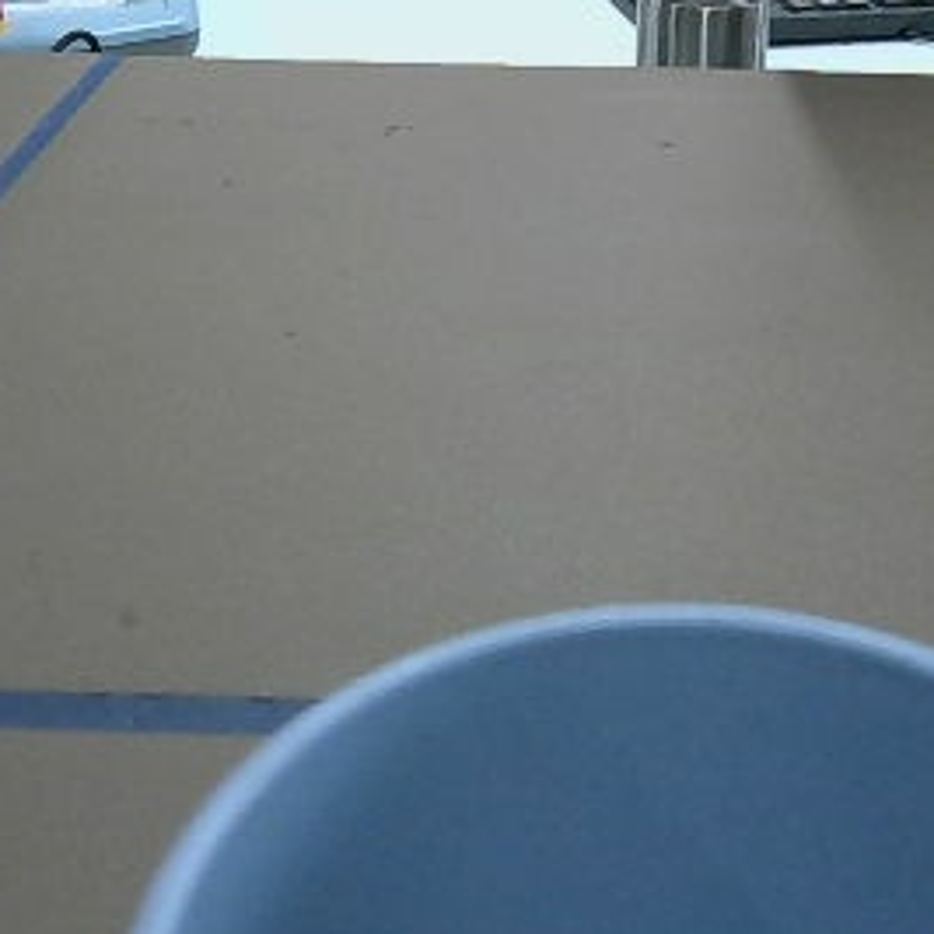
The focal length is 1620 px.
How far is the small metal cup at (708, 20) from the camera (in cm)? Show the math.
True size ≈ 5.5 cm
Edge pixels: (638, 20), (767, 20)
Size in the image = 767 - 638 = 129 px
Depth = focal length * true size / size in the image = 1620 * 5.5 / 129 = 69.1 cm
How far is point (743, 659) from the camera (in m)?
0.16
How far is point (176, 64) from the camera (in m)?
0.66
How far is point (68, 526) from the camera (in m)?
0.36
